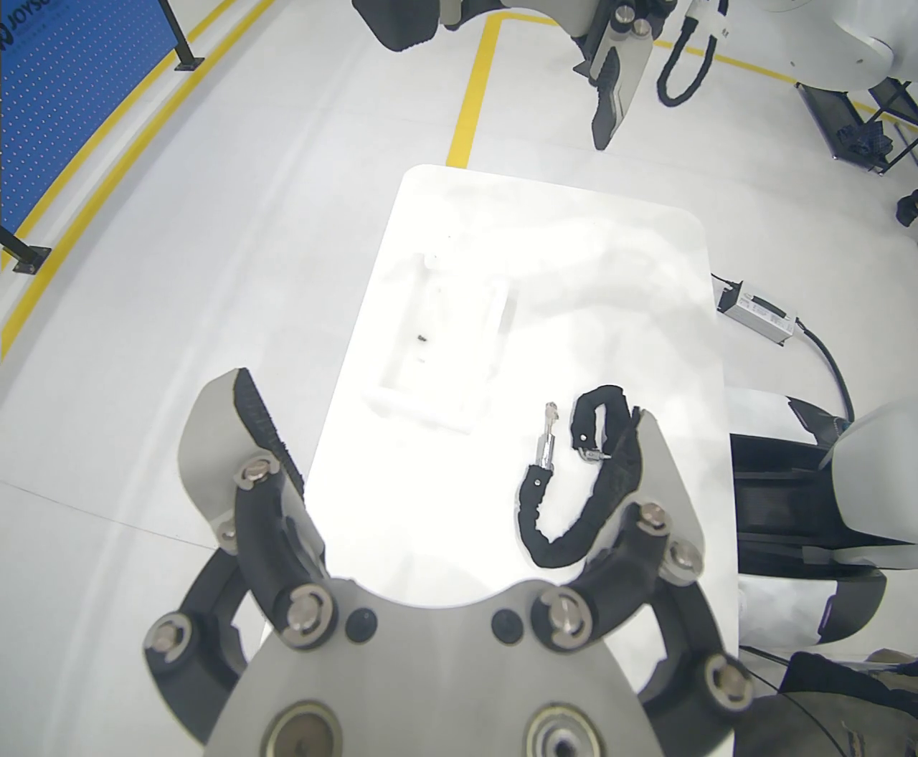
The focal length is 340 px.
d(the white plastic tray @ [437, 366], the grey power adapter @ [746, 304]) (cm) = 144
